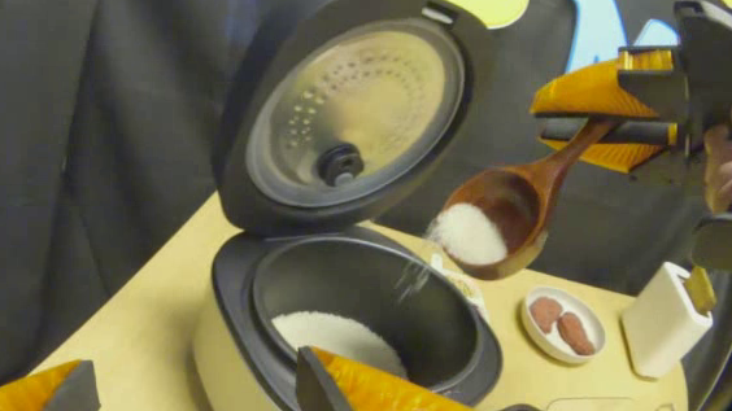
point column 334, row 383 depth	125mm
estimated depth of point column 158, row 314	430mm
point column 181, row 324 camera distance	430mm
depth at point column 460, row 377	310mm
